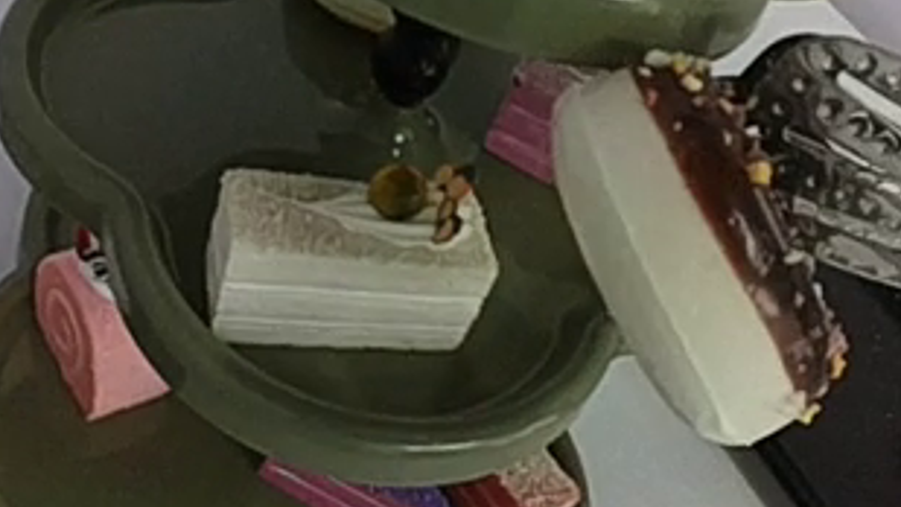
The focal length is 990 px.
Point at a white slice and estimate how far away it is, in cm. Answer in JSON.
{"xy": [672, 292], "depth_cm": 14.2}
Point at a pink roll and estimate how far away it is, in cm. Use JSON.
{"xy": [103, 365], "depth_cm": 31.5}
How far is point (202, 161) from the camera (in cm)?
27.0
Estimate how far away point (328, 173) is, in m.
0.28
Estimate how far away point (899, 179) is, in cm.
16.4
